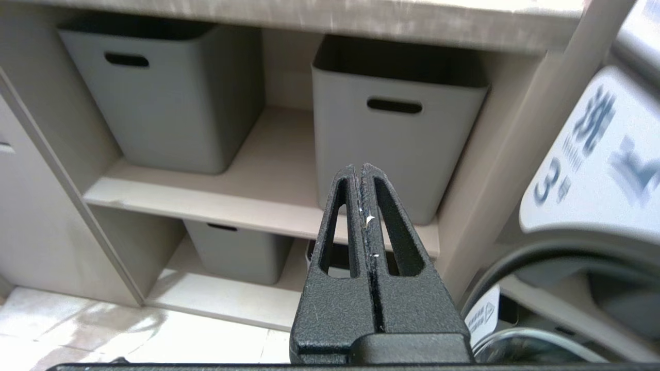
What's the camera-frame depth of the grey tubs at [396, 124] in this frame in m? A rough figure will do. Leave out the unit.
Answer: 0.50
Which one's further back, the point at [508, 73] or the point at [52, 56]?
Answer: point at [52, 56]
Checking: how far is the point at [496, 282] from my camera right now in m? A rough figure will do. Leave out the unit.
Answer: 0.36
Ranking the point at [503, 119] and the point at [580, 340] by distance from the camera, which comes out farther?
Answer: point at [503, 119]
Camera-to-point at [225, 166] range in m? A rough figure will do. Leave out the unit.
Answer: 0.74
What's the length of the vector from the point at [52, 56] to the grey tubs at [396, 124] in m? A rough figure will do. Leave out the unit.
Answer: 0.59
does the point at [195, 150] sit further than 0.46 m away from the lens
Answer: Yes
